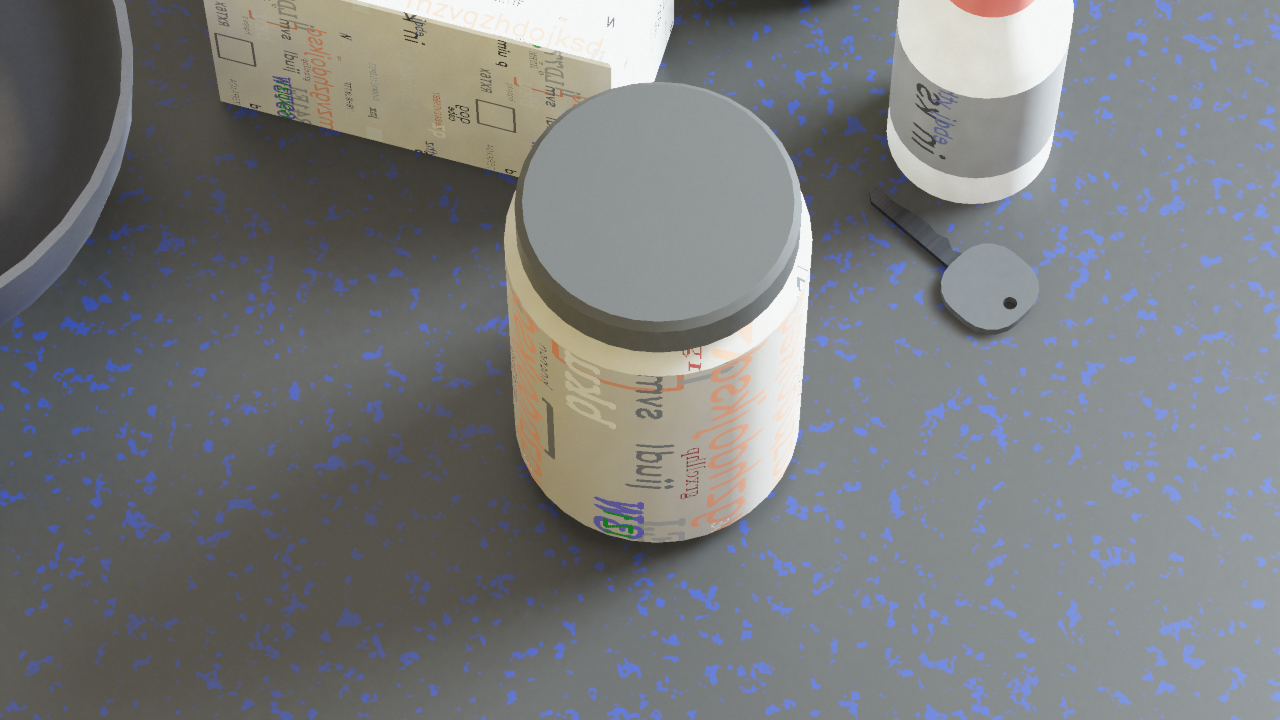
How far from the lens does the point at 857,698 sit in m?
1.158

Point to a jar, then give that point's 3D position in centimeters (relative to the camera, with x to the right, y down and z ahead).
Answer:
(657, 310), at (0.4, -1.2, 107.1)

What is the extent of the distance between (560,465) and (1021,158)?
16.7cm

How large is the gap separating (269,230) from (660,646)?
6.76 inches

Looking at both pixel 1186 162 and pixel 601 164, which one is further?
pixel 1186 162

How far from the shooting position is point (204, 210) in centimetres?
122.9

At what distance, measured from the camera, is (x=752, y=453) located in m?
1.145

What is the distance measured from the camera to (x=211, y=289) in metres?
1.217

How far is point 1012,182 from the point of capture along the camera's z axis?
1224 millimetres

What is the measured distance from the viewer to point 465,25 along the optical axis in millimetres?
1169

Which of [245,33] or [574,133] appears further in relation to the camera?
[245,33]

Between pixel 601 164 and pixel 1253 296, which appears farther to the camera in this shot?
pixel 1253 296

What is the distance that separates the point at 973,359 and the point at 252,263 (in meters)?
0.208

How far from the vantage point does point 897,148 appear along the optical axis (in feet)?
4.031

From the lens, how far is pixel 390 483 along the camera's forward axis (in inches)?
46.79

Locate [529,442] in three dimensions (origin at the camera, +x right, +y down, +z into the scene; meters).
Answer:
(-0.030, 0.023, 1.165)

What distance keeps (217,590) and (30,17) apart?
0.589 ft

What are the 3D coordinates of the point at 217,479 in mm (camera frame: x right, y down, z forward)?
(-118, 33, 1189)
